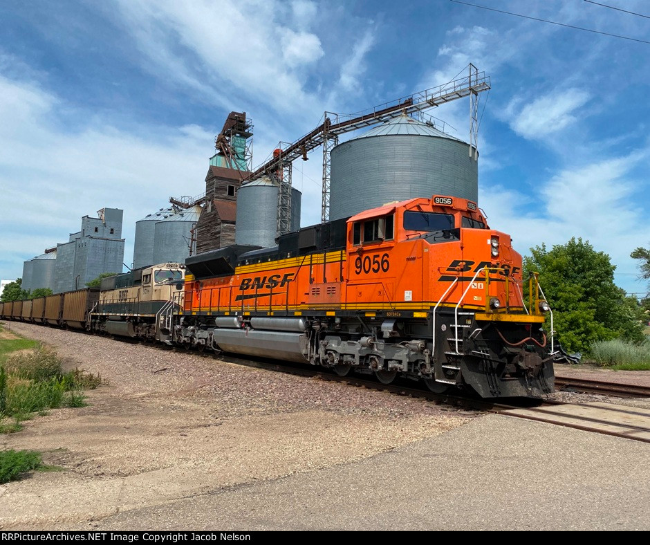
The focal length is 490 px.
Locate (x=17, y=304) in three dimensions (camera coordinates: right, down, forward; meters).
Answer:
(-31.83, 3.33, 51.03)

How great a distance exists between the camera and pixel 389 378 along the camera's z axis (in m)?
10.1

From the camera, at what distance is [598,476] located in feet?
15.1

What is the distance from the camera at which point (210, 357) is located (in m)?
17.2

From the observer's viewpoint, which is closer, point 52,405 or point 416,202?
point 52,405

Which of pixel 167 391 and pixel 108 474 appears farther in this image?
pixel 167 391

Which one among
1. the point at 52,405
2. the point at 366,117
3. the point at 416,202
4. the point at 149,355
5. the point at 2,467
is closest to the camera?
the point at 2,467

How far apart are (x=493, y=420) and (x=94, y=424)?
5.65 meters

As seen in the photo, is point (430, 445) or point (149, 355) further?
point (149, 355)

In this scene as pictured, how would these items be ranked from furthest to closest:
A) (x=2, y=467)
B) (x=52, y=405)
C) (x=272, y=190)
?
(x=272, y=190), (x=52, y=405), (x=2, y=467)

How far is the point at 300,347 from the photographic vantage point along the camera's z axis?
12.1 meters

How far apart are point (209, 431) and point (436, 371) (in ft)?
12.6

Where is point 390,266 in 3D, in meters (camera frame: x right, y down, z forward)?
(1.28, -0.12, 9.65)

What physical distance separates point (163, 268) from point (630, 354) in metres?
18.8

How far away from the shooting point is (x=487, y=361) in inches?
321

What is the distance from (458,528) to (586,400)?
22.9 ft

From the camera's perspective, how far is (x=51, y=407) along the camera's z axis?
8.05 m

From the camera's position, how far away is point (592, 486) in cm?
432

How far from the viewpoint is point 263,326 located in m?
13.9

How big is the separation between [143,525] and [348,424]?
3.96 metres

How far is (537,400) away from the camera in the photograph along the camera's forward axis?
29.7 ft

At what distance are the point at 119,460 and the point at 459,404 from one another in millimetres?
5554

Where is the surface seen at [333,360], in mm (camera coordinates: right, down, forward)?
(197, 2014, 11258)
